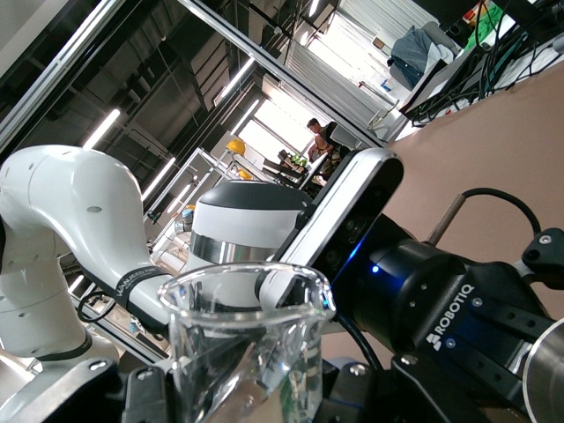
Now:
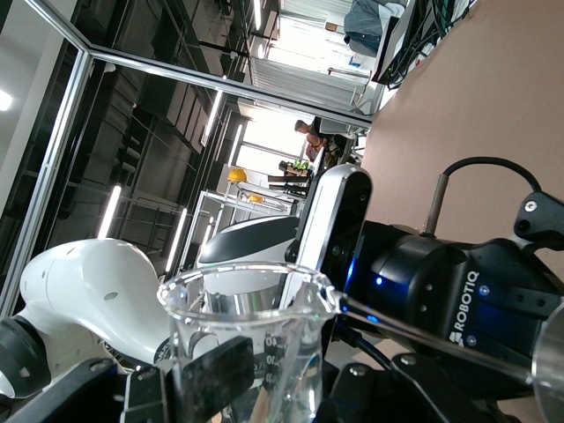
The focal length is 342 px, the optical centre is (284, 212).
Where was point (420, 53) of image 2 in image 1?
[454, 104]
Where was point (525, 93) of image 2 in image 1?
[535, 181]
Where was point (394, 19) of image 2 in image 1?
[442, 63]
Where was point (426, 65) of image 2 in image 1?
[455, 118]
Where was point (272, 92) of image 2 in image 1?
[301, 81]
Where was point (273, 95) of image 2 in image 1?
[301, 84]
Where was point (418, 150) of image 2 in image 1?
[418, 192]
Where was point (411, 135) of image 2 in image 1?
[416, 175]
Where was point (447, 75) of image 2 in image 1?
[471, 135]
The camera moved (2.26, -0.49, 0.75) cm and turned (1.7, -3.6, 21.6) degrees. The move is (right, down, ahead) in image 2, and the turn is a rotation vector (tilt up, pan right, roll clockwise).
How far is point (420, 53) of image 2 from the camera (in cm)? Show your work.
Same point in image 1: (454, 104)
Lens distortion: small
With the camera's turn undone = (454, 104) rotated by (-1.7, 3.6, -21.6) degrees = (427, 52)
Disparity in x = 427 - 420 = 7 px, too small to triangulate
Estimated depth ≈ 90.5 cm
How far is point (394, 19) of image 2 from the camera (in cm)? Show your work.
Same point in image 1: (442, 63)
Lens distortion: small
With the camera's turn undone = (442, 63) rotated by (-1.7, 3.6, -21.6) degrees = (400, 19)
Disparity in x = 400 - 394 = 6 px, too small to triangulate
Estimated depth ≈ 122.6 cm
